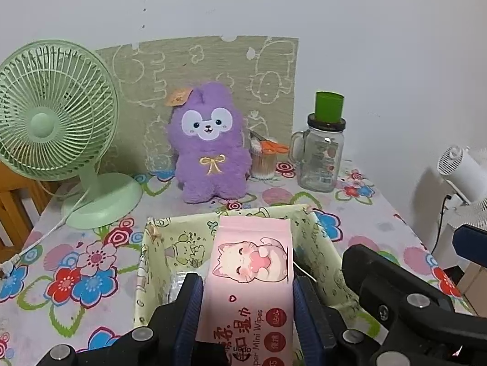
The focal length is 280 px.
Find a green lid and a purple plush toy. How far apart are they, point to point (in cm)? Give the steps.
Green lid: at (328, 103), depth ≈ 45.1 cm
Purple plush toy: at (204, 129), depth ≈ 47.7 cm
Offset in the image plane ≈ 22.2 cm
Depth offset = 47.7 - 45.1 = 2.6 cm
Straight-line distance = √(offset in the image plane² + depth offset²) = √(22.2² + 2.6²) = 22.4 cm
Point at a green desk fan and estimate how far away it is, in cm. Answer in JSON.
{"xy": [50, 103], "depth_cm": 28.1}
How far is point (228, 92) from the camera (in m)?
0.52
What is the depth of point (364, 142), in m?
0.65
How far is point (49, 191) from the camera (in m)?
0.54
